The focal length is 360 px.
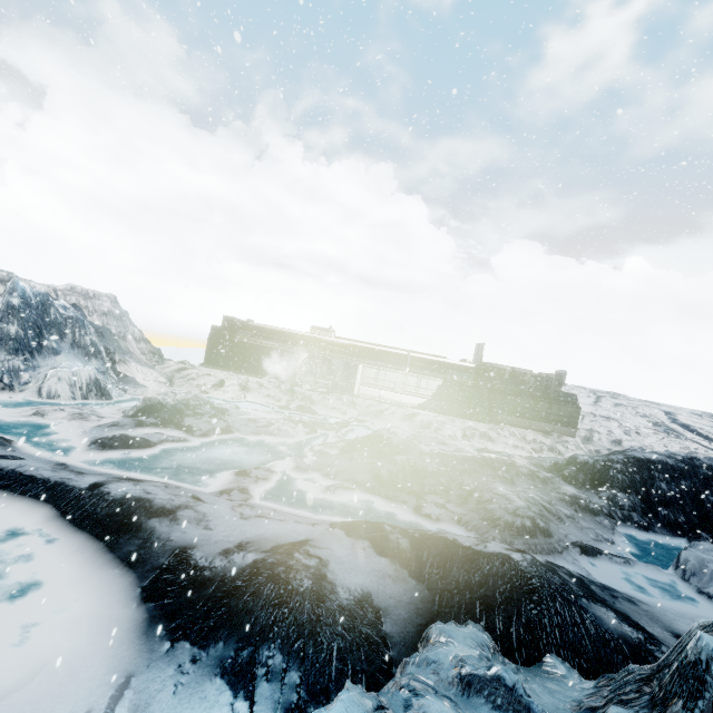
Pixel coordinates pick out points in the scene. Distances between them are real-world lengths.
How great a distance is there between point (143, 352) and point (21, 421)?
1485 centimetres

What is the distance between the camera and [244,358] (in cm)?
3192

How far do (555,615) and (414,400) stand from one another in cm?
2373

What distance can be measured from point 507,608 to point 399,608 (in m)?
2.05

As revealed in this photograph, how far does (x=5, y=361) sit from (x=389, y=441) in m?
19.3

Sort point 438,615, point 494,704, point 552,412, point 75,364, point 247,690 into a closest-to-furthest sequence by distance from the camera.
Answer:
point 494,704 < point 247,690 < point 438,615 < point 75,364 < point 552,412

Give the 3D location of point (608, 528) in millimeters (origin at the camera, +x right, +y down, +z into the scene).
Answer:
(9578, 6533, 13531)

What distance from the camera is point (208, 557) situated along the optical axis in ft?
23.2

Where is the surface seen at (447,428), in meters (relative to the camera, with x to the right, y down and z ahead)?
(6.41, 5.08, 25.19)

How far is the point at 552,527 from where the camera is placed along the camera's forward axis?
39.7 ft

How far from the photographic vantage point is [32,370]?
18297mm

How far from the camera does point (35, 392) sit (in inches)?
652

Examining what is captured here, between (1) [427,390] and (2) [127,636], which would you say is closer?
(2) [127,636]

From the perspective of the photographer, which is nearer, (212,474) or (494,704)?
(494,704)

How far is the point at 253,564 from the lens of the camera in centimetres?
688

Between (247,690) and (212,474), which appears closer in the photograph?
(247,690)

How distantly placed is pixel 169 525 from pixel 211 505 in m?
1.29

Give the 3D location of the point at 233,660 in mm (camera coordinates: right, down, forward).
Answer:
(-1782, 4394, 5160)

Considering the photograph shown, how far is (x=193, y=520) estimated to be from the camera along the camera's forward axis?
8391 mm

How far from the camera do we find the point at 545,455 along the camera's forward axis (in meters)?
24.8

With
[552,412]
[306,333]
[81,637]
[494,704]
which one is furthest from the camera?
[306,333]

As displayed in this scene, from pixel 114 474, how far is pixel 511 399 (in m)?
27.6

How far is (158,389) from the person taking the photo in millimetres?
23375
